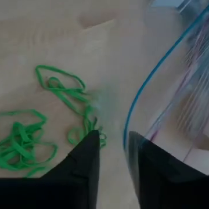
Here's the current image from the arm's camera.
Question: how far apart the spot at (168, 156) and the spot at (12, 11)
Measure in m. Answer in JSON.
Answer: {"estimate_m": 0.264}

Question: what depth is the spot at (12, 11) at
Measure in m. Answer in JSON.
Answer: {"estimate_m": 0.240}

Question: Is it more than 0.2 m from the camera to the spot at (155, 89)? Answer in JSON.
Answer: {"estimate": true}

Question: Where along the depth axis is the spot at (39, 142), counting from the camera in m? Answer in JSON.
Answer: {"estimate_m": 0.251}

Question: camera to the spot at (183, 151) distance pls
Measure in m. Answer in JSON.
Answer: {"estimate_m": 0.439}

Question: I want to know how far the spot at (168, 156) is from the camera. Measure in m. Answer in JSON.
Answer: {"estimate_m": 0.073}

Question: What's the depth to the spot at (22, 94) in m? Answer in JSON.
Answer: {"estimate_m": 0.241}

